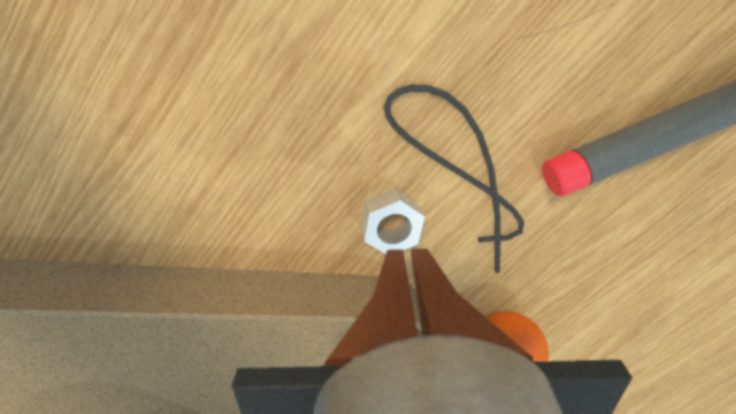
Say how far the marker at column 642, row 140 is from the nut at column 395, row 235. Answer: Approx. 11.7 cm
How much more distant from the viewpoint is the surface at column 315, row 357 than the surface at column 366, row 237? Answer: Approx. 4.7 cm
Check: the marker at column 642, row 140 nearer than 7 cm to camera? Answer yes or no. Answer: No
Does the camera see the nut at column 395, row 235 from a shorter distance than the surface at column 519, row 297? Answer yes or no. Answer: Yes
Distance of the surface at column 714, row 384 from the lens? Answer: Approx. 30.2 cm
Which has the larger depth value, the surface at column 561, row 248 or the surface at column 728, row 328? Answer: The surface at column 728, row 328
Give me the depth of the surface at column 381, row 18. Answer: Approx. 14.6 cm
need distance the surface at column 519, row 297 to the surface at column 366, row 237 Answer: Approx. 11.1 cm
